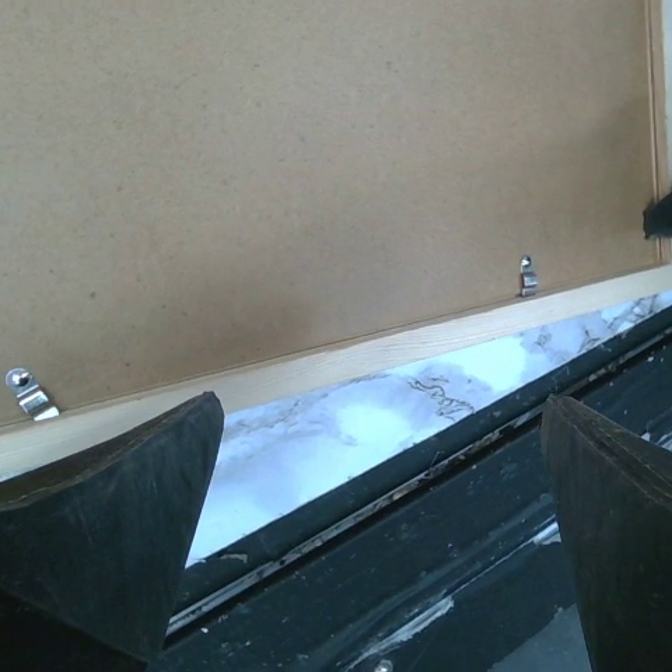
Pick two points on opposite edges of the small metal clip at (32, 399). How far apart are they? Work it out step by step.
True span ≈ 2.1 cm
Opposite edges: (11, 371), (47, 418)
Span in pixels = sqrt((47 - 11)^2 + (418 - 371)^2) = 59 px
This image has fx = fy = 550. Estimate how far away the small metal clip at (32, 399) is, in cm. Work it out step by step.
Depth = focal length * true span / span in pixels = 550 * 2.1 / 59 = 19.6 cm
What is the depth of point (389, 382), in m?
0.262
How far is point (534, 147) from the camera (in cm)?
26.7
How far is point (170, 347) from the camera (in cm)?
20.6
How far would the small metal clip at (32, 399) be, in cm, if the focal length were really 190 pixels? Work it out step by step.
Depth = focal length * true span / span in pixels = 190 * 2.1 / 59 = 6.8 cm
